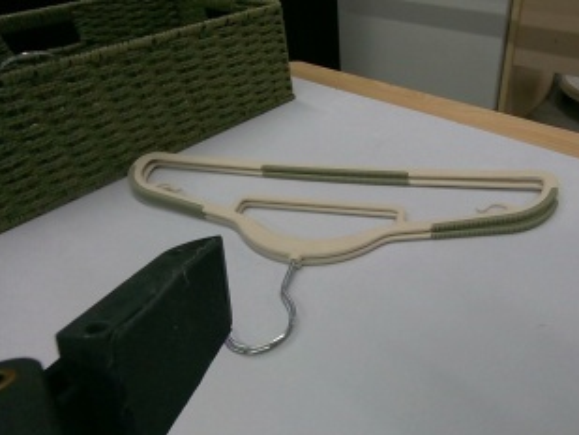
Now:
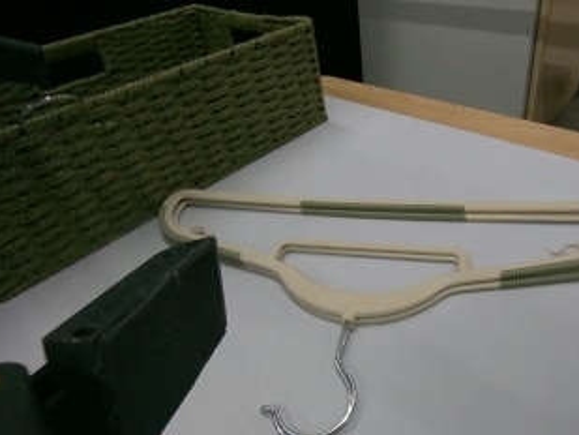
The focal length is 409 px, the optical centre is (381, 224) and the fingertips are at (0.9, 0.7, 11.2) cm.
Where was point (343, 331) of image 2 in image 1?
[289, 269]
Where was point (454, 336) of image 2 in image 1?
[386, 274]
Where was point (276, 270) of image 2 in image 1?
[234, 220]
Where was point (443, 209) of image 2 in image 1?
[389, 174]
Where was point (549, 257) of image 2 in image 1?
[475, 214]
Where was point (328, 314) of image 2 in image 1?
[277, 254]
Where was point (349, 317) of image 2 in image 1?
[295, 257]
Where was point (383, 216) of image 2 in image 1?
[335, 179]
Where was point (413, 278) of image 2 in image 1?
[355, 229]
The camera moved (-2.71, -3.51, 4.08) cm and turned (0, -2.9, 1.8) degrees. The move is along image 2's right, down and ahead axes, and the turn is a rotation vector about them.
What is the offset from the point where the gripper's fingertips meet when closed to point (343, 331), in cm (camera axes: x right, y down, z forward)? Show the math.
Match in image 1: (289, 269)
Lens distortion: small
Corrected for the turn = (289, 269) rotated by (0, 2.9, -1.8) degrees = (312, 271)
Shift in y = 271 - 331 = -60 px
Pixels from centre = 271 - 224 = 47 px
Depth = (focal length * move down - pixels from centre * move ahead) / shift = (409 * (-3.51) - 47 * 4.08) / (-60) = (-1435.59 - 191.76) / (-60) = -1627.35 / (-60) = 27.1 cm
Right of the camera = (x - centre x) * depth / focal length = (343 - 381) * 27.1 / 409 = -2.5 cm
Down from the camera = (y - centre y) * depth / focal length = (331 - 224) * 27.1 / 409 = 7.1 cm
From the fingertips = (right, down, depth) - fingertips = (-2.5, 7.1, 27.1) - (0.9, 0.7, 11.2) = (-3.4, 6.4, 15.9) cm
Between the fingers? no
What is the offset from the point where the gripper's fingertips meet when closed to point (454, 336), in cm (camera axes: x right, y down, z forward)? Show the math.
Match in image 1: (386, 274)
Lens distortion: small
Corrected for the turn = (386, 274) rotated by (0, 2.9, -1.8) degrees = (408, 274)
Shift in y = 274 - 336 = -62 px
Pixels from centre = 274 - 224 = 50 px
Depth = (focal length * move down - pixels from centre * move ahead) / shift = (409 * (-3.51) - 50 * 4.08) / (-62) = (-1435.59 - 204) / (-62) = -1639.59 / (-62) = 26.4 cm
Right of the camera = (x - centre x) * depth / focal length = (454 - 381) * 26.4 / 409 = 4.7 cm
Down from the camera = (y - centre y) * depth / focal length = (336 - 224) * 26.4 / 409 = 7.2 cm
From the fingertips = (right, down, depth) - fingertips = (4.7, 7.2, 26.4) - (0.9, 0.7, 11.2) = (3.8, 6.5, 15.2) cm
Between the fingers? no
